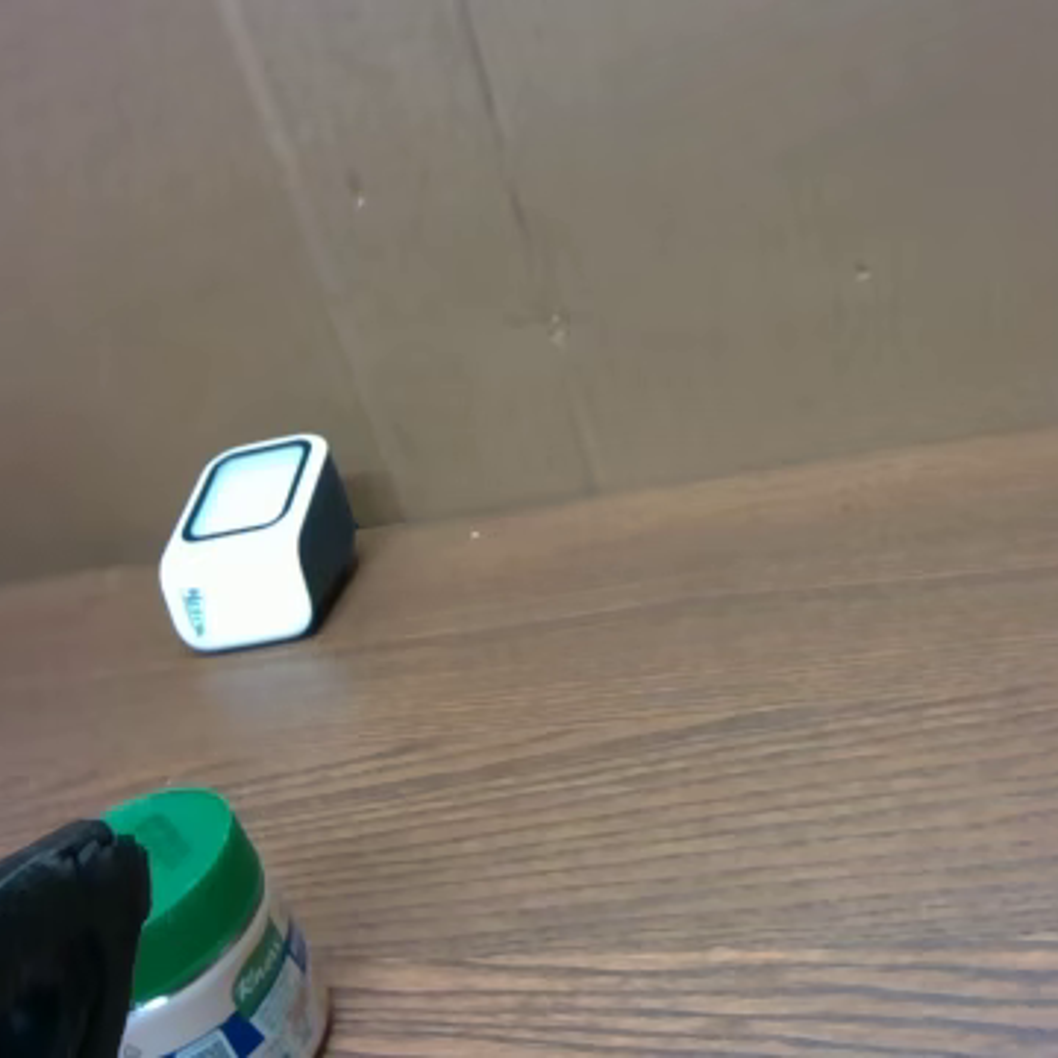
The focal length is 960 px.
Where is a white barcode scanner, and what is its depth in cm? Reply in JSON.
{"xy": [260, 553], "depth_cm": 55.0}
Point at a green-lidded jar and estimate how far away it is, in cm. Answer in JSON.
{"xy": [224, 997], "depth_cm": 26.4}
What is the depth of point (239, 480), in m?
0.603
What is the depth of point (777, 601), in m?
0.484
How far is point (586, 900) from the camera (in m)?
0.337
